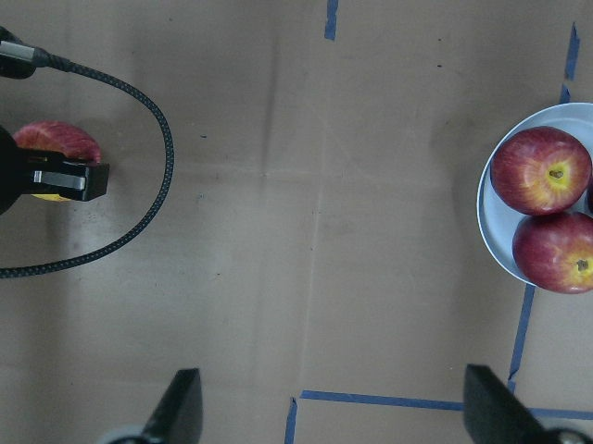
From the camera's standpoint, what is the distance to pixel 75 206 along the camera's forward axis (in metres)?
0.441

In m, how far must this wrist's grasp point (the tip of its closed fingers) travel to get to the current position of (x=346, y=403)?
0.356

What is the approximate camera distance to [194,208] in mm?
443

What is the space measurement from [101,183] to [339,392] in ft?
1.085

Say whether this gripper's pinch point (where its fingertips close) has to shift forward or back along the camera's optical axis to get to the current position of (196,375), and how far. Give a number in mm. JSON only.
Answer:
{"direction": "back", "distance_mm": 22}

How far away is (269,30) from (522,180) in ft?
0.894

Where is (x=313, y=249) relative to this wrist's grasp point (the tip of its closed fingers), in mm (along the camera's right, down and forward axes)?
(1, -28, 292)

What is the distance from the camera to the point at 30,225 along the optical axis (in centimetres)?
44.3

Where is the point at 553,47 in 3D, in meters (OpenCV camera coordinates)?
(0.248, -0.169, 0.419)

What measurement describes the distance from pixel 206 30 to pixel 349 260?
0.271 meters

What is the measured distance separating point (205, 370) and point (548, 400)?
1.275 feet

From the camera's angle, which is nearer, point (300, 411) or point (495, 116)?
point (495, 116)

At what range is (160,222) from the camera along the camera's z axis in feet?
1.460

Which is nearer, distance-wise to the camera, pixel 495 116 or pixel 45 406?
pixel 495 116

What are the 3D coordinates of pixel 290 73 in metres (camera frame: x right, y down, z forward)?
(-0.012, -0.144, 0.422)

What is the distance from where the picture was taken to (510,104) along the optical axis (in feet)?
1.405

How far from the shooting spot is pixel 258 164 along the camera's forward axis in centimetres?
43.6

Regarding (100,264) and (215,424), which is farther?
(215,424)

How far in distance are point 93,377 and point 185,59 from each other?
357mm

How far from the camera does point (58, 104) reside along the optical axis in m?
0.424

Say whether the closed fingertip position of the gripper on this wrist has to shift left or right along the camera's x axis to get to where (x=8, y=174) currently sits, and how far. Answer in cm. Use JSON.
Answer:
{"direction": "left", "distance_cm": 20.0}

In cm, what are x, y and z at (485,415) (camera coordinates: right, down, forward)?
(5.5, 5.9, 12.8)

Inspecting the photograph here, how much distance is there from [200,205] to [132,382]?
8.45 inches

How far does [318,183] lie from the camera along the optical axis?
0.440 metres

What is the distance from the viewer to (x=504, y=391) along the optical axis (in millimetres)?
124
